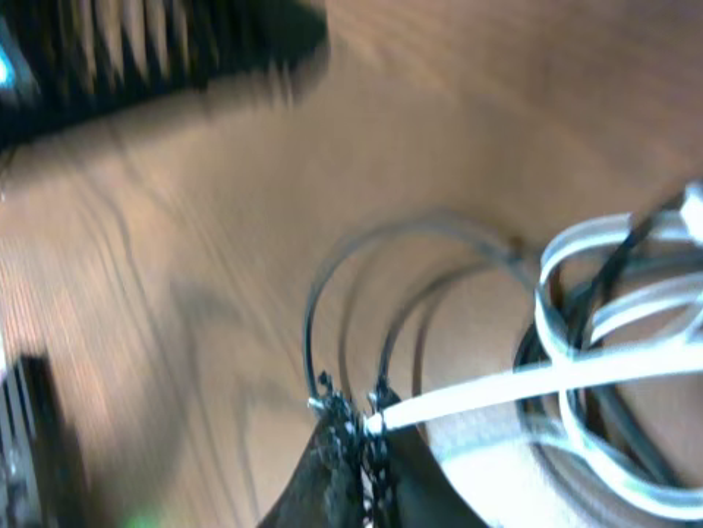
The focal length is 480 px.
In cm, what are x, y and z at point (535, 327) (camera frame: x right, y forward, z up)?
(8.0, 20.6, -2.8)

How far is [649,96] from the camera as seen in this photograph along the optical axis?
0.21 meters

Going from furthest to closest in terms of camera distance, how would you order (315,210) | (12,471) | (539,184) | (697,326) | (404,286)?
(12,471), (315,210), (404,286), (539,184), (697,326)

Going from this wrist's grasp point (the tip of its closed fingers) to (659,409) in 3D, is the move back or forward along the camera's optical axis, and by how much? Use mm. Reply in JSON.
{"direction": "forward", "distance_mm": 78}

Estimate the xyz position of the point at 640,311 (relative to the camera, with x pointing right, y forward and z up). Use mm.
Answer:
(114, 185, -19)

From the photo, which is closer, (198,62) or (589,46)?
(198,62)

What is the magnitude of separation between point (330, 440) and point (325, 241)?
22.4 cm

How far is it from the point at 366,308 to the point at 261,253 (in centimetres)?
9.9

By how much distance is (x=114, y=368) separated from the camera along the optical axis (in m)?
0.38

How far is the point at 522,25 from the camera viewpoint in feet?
0.85

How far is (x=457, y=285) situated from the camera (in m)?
0.23

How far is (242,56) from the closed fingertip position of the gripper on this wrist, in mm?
81

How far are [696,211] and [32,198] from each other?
694mm

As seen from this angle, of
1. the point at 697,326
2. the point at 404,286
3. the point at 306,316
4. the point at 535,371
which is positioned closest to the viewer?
the point at 697,326

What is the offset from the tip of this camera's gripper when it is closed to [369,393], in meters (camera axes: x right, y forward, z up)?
(0.009, 0.148, -0.032)

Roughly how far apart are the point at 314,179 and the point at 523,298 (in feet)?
0.53

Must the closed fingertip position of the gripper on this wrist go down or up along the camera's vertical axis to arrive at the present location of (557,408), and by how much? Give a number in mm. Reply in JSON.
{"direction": "down", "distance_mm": 24}

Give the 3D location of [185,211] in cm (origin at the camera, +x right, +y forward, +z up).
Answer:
(-13.8, 39.3, 4.3)

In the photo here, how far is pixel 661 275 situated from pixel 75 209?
54.9cm

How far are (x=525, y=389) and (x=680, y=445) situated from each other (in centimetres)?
5.6

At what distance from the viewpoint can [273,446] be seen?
0.27 m

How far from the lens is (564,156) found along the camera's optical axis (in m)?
0.22

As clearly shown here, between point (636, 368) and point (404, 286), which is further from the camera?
point (404, 286)

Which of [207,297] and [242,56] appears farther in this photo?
[207,297]

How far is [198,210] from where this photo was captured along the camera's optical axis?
384 millimetres

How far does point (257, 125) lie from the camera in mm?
373

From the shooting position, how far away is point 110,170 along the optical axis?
500mm
